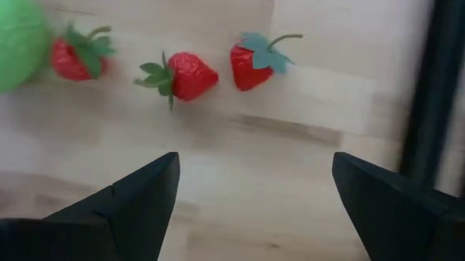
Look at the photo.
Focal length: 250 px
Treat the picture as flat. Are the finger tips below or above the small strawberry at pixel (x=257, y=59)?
Below
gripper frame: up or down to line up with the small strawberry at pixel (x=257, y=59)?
up
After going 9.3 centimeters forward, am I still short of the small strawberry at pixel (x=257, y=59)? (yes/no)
No
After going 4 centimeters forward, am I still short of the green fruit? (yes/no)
Yes
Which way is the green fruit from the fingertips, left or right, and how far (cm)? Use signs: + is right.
-14.3
